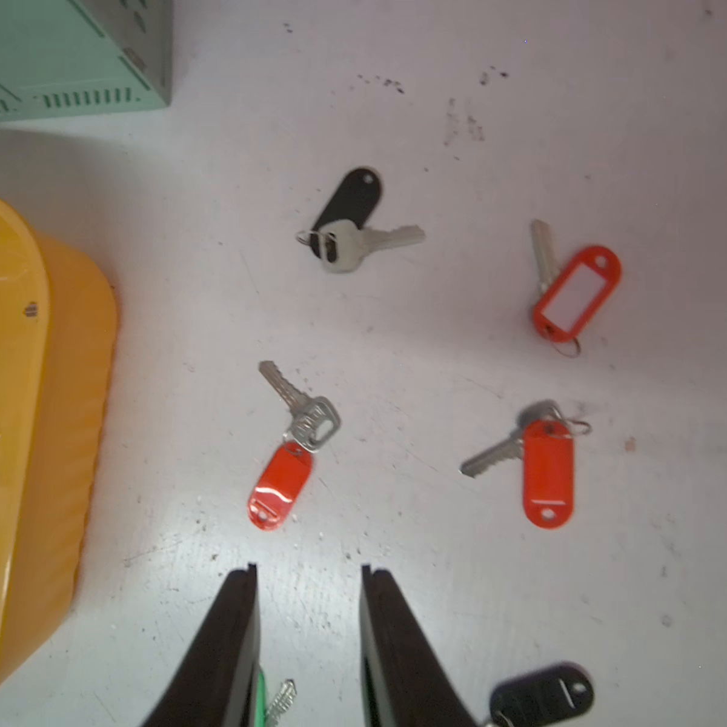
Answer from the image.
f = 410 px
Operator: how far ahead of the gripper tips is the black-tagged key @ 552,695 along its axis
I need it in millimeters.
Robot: 48 mm
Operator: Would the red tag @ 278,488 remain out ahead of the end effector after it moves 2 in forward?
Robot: yes
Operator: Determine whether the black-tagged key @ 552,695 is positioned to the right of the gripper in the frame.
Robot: yes
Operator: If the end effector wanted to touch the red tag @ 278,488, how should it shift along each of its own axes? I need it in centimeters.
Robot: left: 2.3 cm, down: 6.8 cm, forward: 10.7 cm
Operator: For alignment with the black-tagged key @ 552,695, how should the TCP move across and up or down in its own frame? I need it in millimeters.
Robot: right: 114 mm, down: 136 mm
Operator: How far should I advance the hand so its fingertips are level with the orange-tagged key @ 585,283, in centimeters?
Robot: 12.8 cm
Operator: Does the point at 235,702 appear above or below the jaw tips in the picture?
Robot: below
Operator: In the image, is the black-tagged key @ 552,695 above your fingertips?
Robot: no
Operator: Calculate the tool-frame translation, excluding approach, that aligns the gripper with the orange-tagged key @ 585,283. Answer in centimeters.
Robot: right: 12.7 cm, up: 3.3 cm
